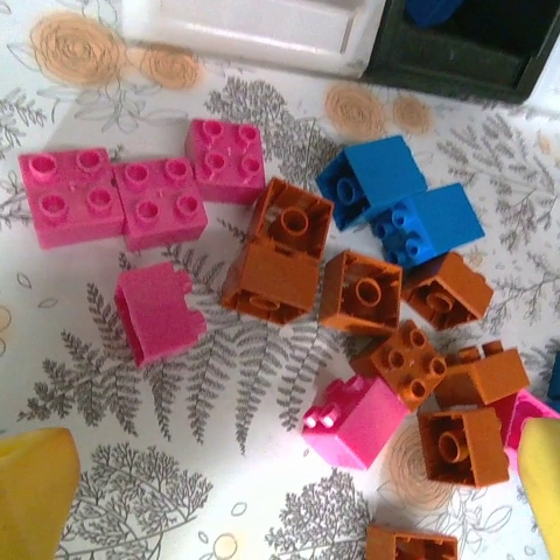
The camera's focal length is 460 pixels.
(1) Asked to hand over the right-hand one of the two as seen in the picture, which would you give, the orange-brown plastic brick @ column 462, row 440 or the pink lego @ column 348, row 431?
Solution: The orange-brown plastic brick.
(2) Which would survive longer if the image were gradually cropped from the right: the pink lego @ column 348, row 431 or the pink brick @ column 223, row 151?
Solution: The pink brick.
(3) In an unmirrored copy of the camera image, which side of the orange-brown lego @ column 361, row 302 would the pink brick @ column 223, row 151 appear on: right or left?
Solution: Left.
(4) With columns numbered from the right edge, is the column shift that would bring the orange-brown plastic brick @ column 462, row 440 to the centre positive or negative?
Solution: Positive.
